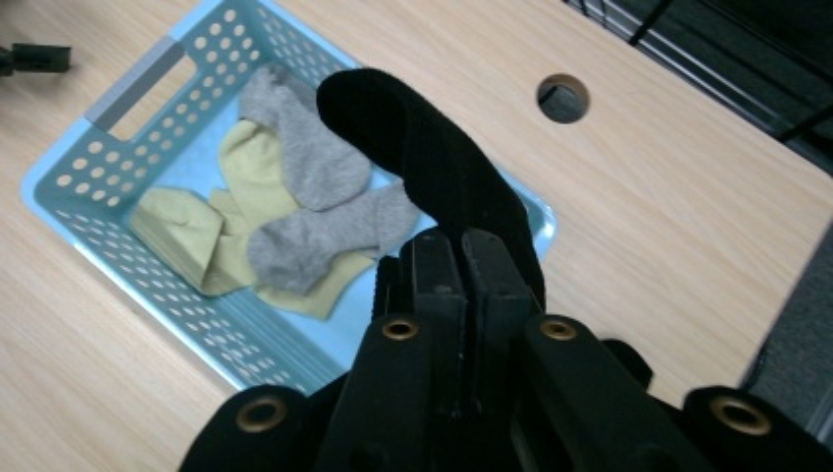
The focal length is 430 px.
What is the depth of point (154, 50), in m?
0.30
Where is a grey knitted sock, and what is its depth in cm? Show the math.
Position in the image: (325, 166)
Opposite edges: (252, 79), (347, 199)
Span in pixels = sqrt((347 - 252)**2 + (199 - 79)**2) = 153 px
Real span ~ 13.1 cm
Distance from the camera = focal length * real span / span in pixels = 430 * 13.1 / 153 = 36.8 cm
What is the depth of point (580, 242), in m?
0.36
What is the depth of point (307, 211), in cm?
34.1
